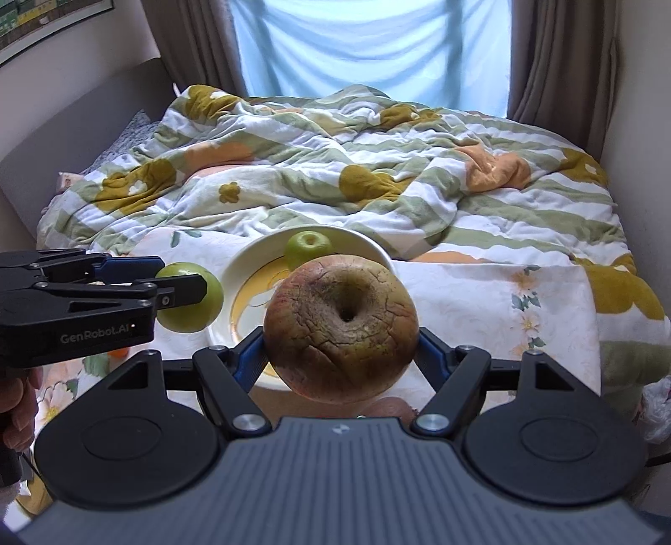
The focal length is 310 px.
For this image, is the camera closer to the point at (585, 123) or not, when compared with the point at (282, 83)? yes
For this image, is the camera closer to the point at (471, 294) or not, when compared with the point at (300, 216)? yes
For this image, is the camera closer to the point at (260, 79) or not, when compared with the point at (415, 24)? no
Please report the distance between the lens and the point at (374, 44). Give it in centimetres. 115.0 cm
